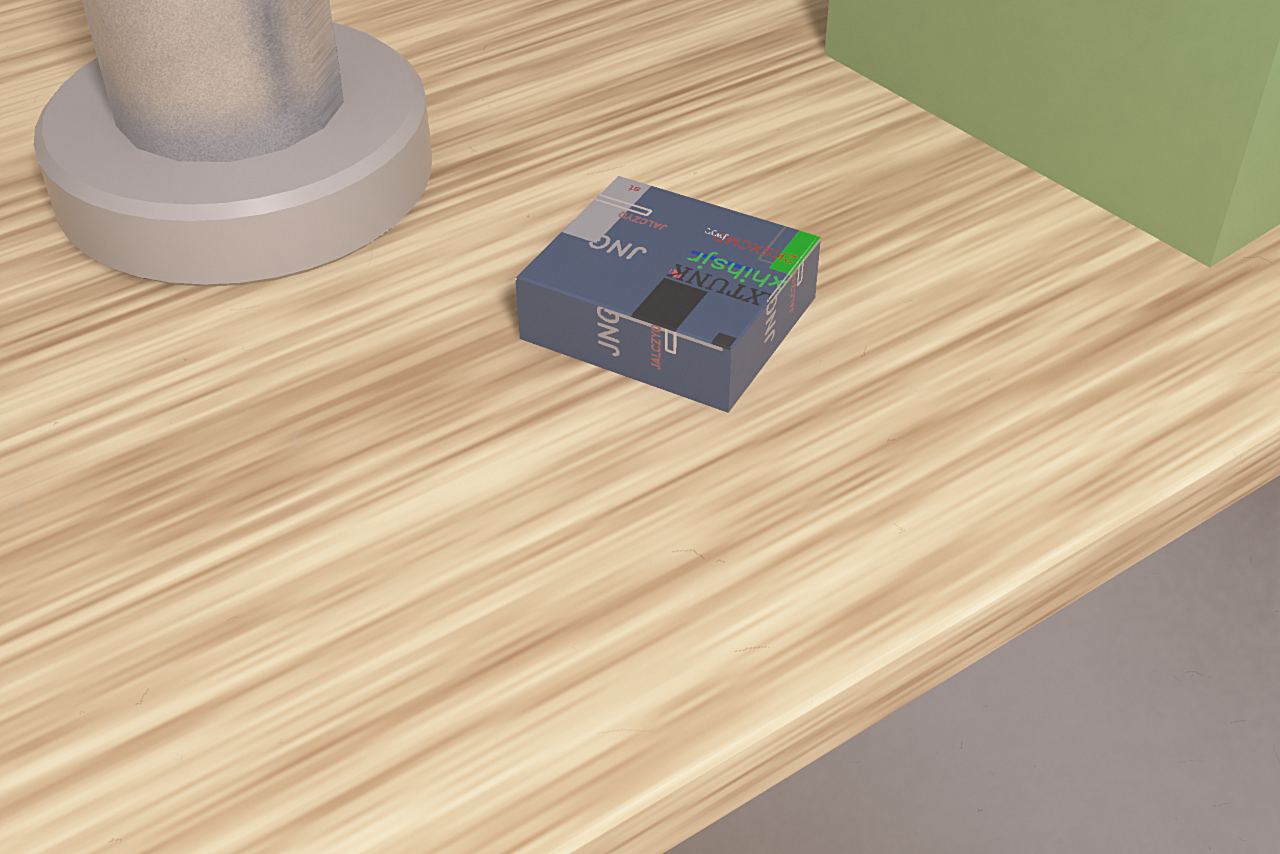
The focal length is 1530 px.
**Question:** Is the camera more than 300 mm away from the box at (x=669, y=291)? Write 1 for yes and 0 for no.
**Answer:** 1

**Question:** In this picture, how far from the camera is the point at (x=313, y=305)? Answer in mm. Leave out the unit.
**Answer:** 536

**Question:** Guess how far the point at (x=1157, y=589) is from the lens. Answer in mm. Leave out the unit.
**Answer:** 1491

**Question:** Please determine how far apart the point at (x=1162, y=11) and the box at (x=669, y=291) are. Answer in mm. Leave out the unit.
**Answer:** 196

**Question:** How far off is the point at (x=1157, y=589) from the point at (x=649, y=214)? Answer in mm. Leave out the unit.
**Answer:** 1111

**Question:** Camera-to-point at (x=1006, y=38) range? Answer in mm. Leave out the unit.
**Answer:** 580

**Question:** From where this photo was taken, how far away is the point at (x=621, y=56)? Answer in mm. Leave out the unit.
**Answer:** 665

**Question:** Guess how far the point at (x=1162, y=11) is from the lens. Answer in mm. Leave out the unit.
**Answer:** 519

